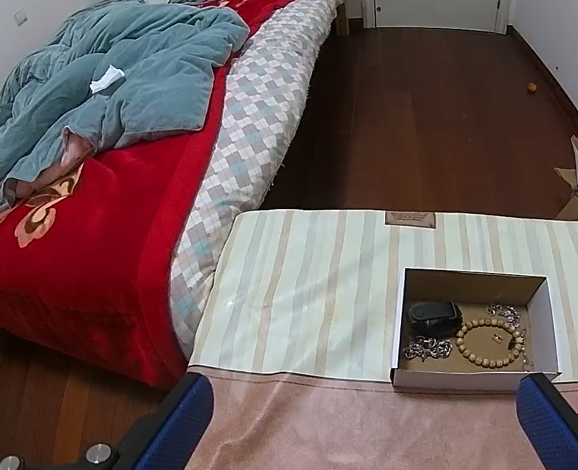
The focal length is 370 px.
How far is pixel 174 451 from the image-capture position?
8.0 centimetres

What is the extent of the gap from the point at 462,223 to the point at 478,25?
211.3 cm

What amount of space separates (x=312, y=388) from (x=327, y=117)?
1.265 metres

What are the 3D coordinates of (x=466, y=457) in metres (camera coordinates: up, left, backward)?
(-0.236, -0.179, -0.305)

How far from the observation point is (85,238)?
1.839ft

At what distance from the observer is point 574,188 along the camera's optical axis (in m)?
0.774

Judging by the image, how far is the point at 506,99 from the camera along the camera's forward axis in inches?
54.01

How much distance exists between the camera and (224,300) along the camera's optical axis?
0.496m

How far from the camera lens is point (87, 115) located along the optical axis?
28.14 inches

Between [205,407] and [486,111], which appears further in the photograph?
[486,111]

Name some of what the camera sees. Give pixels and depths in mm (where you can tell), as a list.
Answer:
- bed (70, 194): 677 mm
- black band (432, 313)
- silver chain (424, 347)
- cloth-covered table (298, 292): 478 mm
- wooden bead bracelet (486, 341)
- shallow cardboard box (544, 316): 332 mm

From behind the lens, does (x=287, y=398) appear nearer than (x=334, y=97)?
Yes

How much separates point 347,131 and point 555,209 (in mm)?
820

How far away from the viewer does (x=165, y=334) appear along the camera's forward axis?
1.690 ft

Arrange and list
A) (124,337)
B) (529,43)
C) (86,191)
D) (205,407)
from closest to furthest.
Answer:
(205,407) < (124,337) < (86,191) < (529,43)

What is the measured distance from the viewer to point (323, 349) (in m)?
0.422

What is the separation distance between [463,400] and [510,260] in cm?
20.9

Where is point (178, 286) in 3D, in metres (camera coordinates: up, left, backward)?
(-0.069, 0.157, -0.502)
